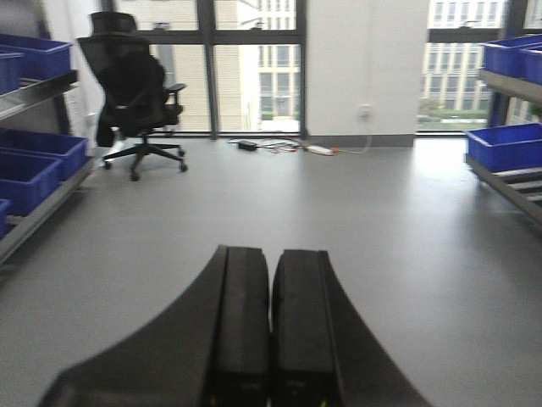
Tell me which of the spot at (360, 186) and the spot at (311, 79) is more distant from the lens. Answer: the spot at (311, 79)
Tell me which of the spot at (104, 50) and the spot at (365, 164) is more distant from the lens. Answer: the spot at (365, 164)
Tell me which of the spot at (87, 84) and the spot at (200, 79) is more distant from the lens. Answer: the spot at (200, 79)
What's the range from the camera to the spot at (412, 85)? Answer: 338 cm
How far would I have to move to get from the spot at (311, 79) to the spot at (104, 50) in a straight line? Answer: 157 cm
